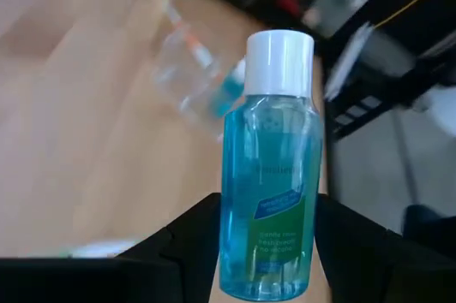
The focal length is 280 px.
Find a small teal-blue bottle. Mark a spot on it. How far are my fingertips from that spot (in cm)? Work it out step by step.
Where the fingertips would meet: pixel (265, 205), depth ≈ 11.0 cm
Small teal-blue bottle: pixel (273, 127), depth ≈ 9.0 cm
Ahead = object depth − fingertip depth = 9.0 − 11.0 = -2.0 cm
Right of the fingertips ≈ 0.1 cm
Down from the fingertips ≈ -2.9 cm
Total distance = √(ahead² + right² + down²) = √((-2.0)² + 0.1² + (-2.9)²) = 3.5 cm
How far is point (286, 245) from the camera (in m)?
0.096
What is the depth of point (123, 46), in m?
0.380
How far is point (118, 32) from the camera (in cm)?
38.6
